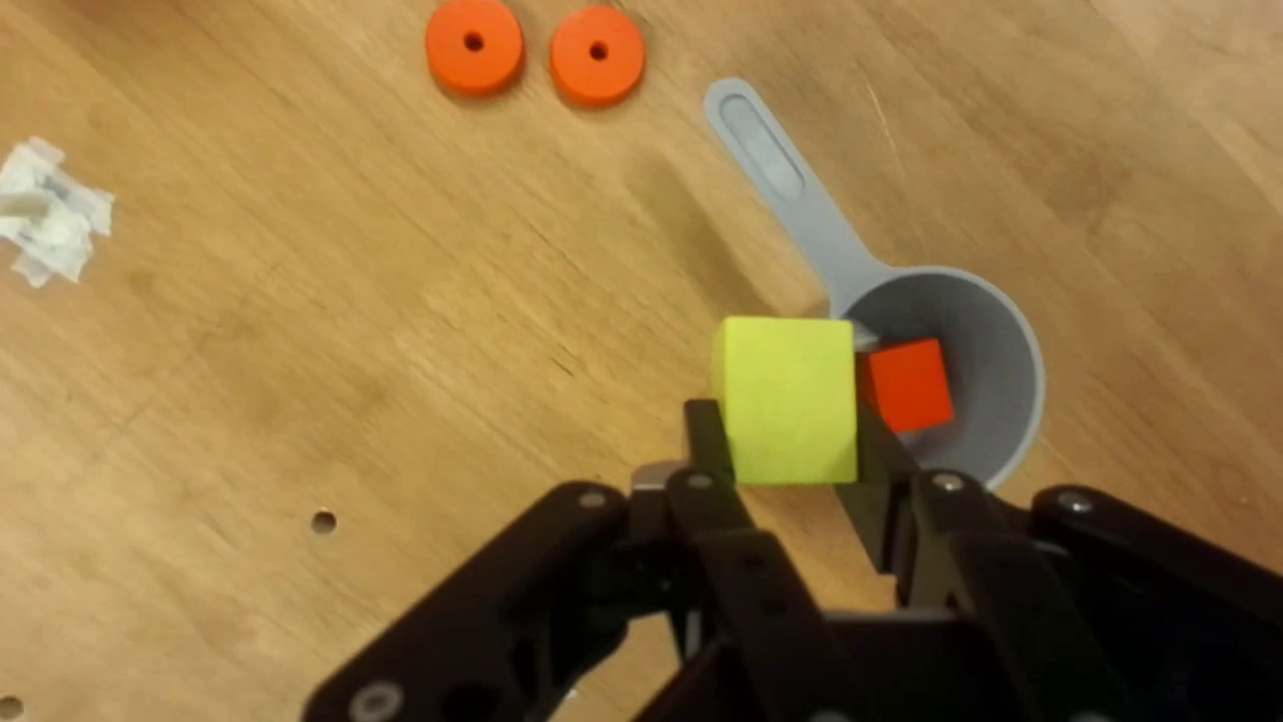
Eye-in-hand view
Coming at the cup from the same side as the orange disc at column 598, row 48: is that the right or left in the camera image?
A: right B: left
B: left
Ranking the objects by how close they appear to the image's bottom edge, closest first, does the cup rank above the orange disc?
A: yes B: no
A: yes
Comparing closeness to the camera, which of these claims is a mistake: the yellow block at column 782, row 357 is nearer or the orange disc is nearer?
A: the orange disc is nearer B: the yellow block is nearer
A: the orange disc is nearer
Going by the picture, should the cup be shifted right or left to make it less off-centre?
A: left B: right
A: left
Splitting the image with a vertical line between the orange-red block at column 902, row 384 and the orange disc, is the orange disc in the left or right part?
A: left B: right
A: left
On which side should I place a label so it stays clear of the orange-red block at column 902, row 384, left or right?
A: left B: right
A: left
